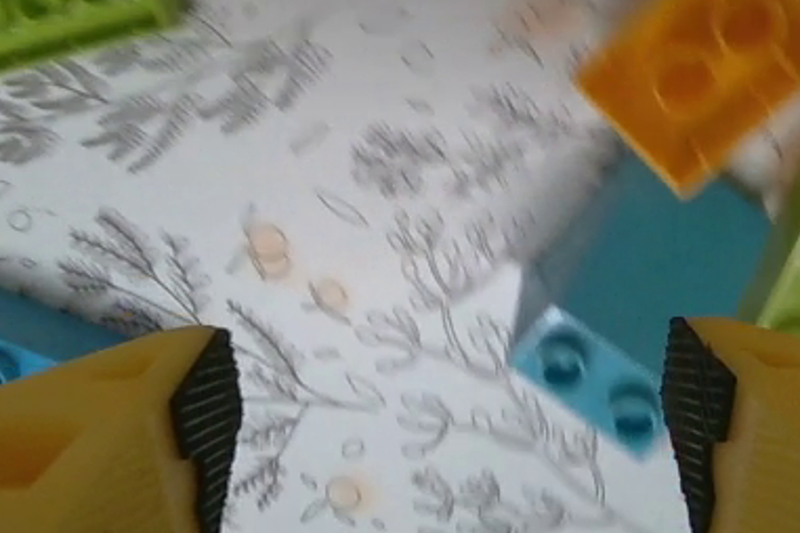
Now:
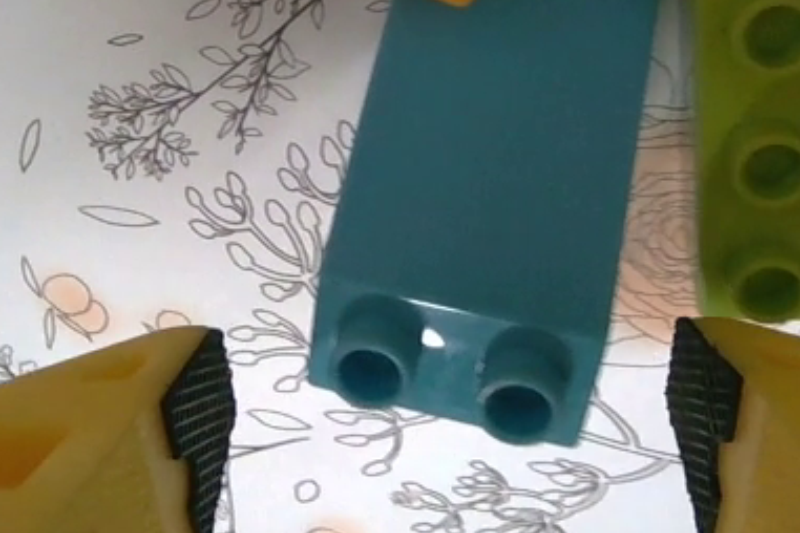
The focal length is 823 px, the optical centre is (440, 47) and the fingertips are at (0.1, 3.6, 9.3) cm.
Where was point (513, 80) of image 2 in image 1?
[682, 245]
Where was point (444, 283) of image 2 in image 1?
[623, 340]
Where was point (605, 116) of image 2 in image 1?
[729, 288]
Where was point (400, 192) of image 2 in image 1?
[609, 281]
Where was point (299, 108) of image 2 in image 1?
[506, 194]
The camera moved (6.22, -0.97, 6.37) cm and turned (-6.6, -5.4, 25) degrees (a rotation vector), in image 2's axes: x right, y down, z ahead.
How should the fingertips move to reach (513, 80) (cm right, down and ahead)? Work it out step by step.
Match in image 1: (682, 245)
Lens distortion: small
Corrected for the turn = (682, 245) rotated by (6.6, 5.4, -25) degrees = (806, 16)
Shift in x = 806 − 513 = 293 px
Pixels from centre = 806 − 440 = 366 px
Depth = (focal length × move right − pixels from centre × move ahead) / shift = (823 × 6.22 − 366 × 6.37) / 293 = (5119.06 − 2331.42) / 293 = 2787.64 / 293 = 9.5 cm
Right of the camera = (x − centre x) × depth / focal length = (513 − 440) × 9.5 / 823 = 0.8 cm
Down from the camera = (y − centre y) × depth / focal length = (80 − 47) × 9.5 / 823 = 0.4 cm
From the fingertips = (right, down, depth) − fingertips = (0.8, 0.4, 9.5) − (0.1, 3.6, 9.3) = (0.7, -3.2, 0.2) cm
Between the fingers? no
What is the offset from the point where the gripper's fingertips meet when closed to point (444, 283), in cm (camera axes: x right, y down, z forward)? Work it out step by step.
Match in image 1: (623, 340)
Lens distortion: small
Corrected for the turn = (623, 340) rotated by (6.6, 5.4, -25) degrees = (786, 127)
Shift in x = 786 − 444 = 342 px
Pixels from centre = 786 − 440 = 346 px
Depth = (focal length × move right − pixels from centre × move ahead) / shift = (823 × 6.22 − 346 × 6.37) / 342 = (5119.06 − 2204.02) / 342 = 2915.04 / 342 = 8.5 cm
Right of the camera = (x − centre x) × depth / focal length = (444 − 440) × 8.5 / 823 = 0.0 cm
Down from the camera = (y − centre y) × depth / focal length = (283 − 47) × 8.5 / 823 = 2.4 cm
From the fingertips = (right, down, depth) − fingertips = (0.0, 2.4, 8.5) − (0.1, 3.6, 9.3) = (-0.1, -1.2, -0.8) cm
Between the fingers? maybe
